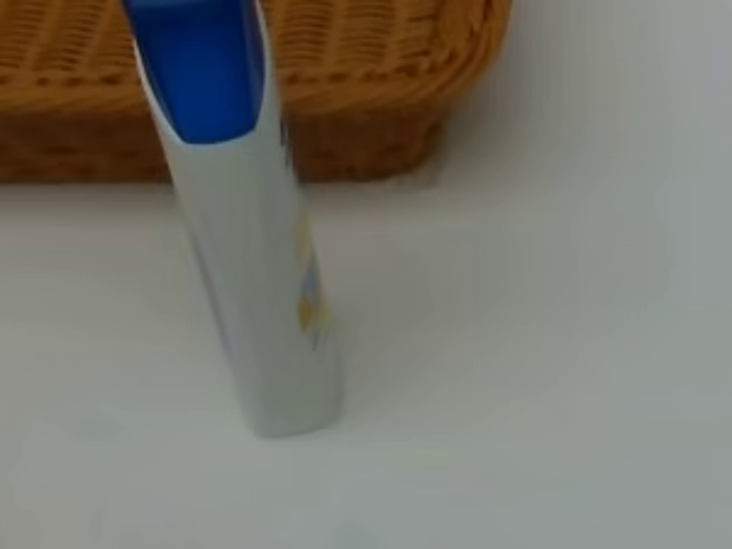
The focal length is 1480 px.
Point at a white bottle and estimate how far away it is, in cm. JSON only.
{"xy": [201, 45], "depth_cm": 35.7}
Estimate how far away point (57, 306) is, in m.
0.514
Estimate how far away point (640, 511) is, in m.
0.442
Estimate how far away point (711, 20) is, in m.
0.596
